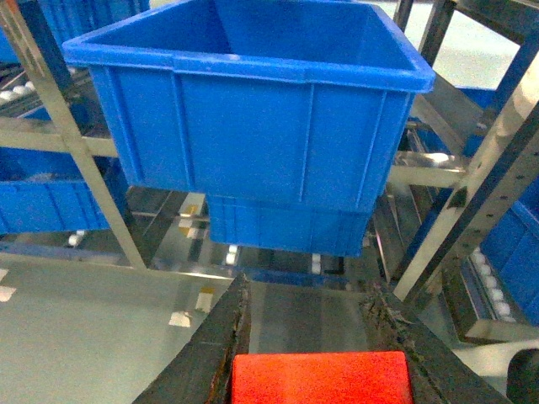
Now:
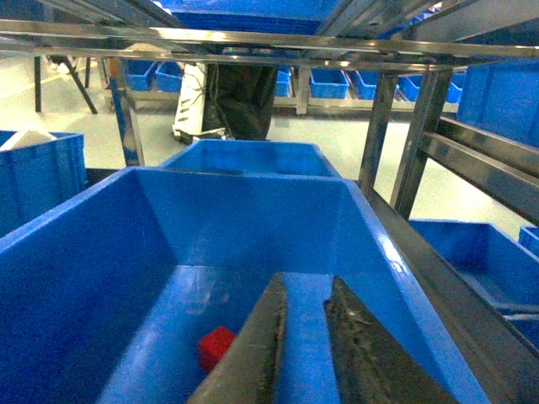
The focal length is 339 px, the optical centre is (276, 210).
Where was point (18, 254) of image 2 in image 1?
[160, 23]
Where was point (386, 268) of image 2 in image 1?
[388, 37]
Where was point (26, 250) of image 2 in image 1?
[162, 23]
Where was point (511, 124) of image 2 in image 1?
out of view
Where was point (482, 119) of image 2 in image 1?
out of view
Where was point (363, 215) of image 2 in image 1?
[381, 21]
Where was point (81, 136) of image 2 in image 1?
out of view
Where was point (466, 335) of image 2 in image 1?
[448, 130]
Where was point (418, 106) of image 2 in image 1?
out of view
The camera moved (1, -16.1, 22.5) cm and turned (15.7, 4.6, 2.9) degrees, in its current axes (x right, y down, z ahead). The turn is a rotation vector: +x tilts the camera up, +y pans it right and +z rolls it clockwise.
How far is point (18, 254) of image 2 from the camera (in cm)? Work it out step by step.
Same point in image 1: (160, 23)
Lens distortion: small
Corrected for the turn = (160, 23) rotated by (-15.7, -4.6, -2.9) degrees = (136, 133)
Shift in y = 133 − 254 = -121 px
Pixels from centre = 133 − 210 = -77 px
Depth = (focal length × move down − pixels from centre × move ahead) ÷ shift = (339 × (-16.1) − (-77) × 22.5) ÷ (-121) = (-5457.9 − (-1732.5)) ÷ (-121) = -3725.4 ÷ (-121) = 30.8 cm
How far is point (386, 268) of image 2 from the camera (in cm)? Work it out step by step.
Same point in image 1: (388, 37)
Lens distortion: small
Corrected for the turn = (388, 37) rotated by (-15.7, -4.6, -2.9) degrees = (344, 140)
Shift in y = 140 − 268 = -128 px
Pixels from centre = 140 − 210 = -70 px
Depth = (focal length × move down − pixels from centre × move ahead) ÷ shift = (339 × (-16.1) − (-70) × 22.5) ÷ (-128) = (-5457.9 − (-1575)) ÷ (-128) = -3882.9 ÷ (-128) = 30.3 cm
